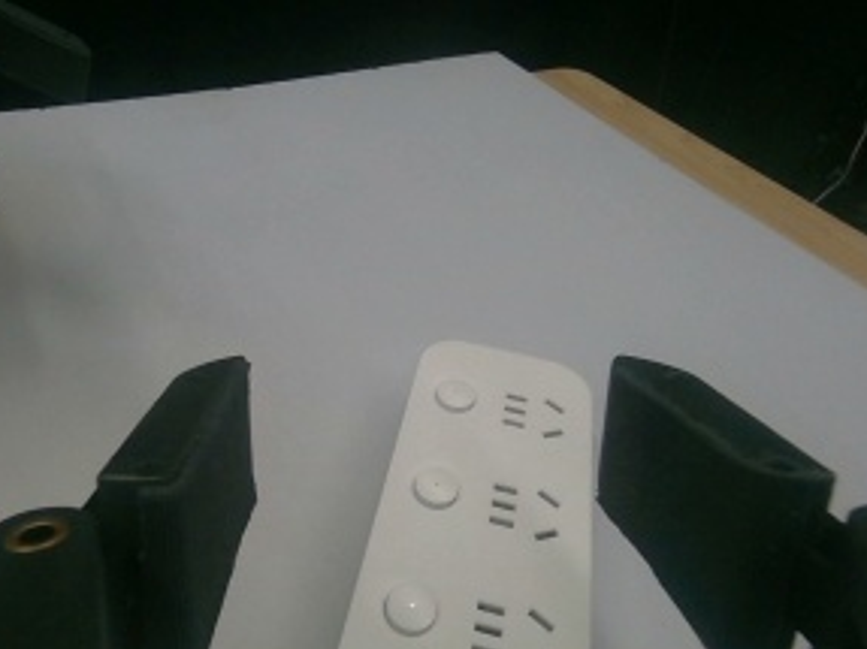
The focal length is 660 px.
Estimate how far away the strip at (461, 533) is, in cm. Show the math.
Physical span ≈ 6.9 cm
Opposite edges: (373, 532), (591, 536)
Span in the image = √((591 − 373)² + (536 − 532)²) = 218 px
Depth = focal length × physical span / span in the image = 660 × 6.9 / 218 = 20.9 cm
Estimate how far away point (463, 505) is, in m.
0.21
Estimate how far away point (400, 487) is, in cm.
21.6
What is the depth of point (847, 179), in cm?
166.7
